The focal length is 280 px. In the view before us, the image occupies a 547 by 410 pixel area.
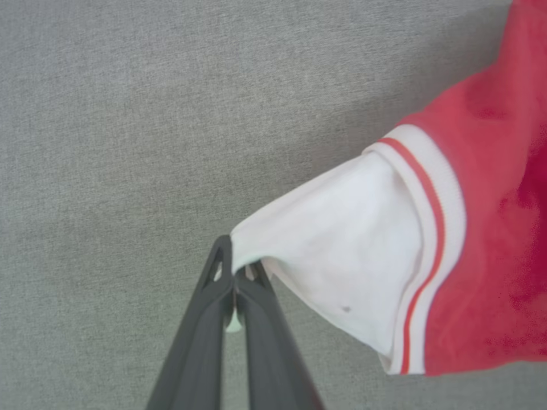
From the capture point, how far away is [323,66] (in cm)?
18.3

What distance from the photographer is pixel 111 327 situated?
0.544 feet

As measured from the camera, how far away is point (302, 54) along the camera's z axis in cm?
18.4

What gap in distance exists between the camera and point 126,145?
17.6 centimetres

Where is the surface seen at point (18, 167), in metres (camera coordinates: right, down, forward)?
(-0.185, -0.027, 0.178)

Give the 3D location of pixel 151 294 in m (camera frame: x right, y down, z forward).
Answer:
(-0.075, 0.055, 0.167)

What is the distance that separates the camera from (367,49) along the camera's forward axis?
0.18 metres

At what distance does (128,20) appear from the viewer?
0.19 m

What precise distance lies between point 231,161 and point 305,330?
0.11 metres

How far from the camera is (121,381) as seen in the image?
16.5 centimetres

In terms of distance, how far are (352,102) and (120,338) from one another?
0.21 m

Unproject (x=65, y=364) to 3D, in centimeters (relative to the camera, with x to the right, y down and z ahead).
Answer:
(-13.4, 10.4, 16.5)

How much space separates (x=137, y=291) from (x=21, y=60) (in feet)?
0.68

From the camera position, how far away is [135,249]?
16.9 centimetres

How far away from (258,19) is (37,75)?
0.17m

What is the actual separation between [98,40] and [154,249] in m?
0.16

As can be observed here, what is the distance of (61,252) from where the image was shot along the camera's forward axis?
16.9 cm

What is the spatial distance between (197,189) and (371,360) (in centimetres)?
14.4
